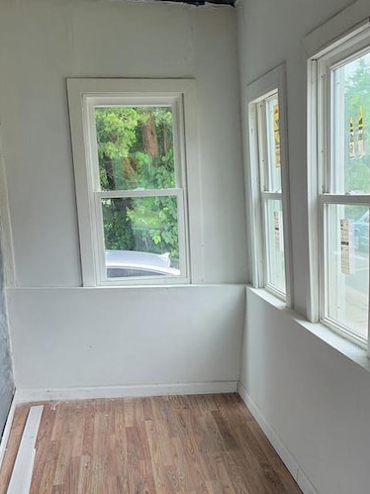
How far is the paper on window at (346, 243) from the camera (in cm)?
253.9
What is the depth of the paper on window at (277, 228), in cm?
363.9
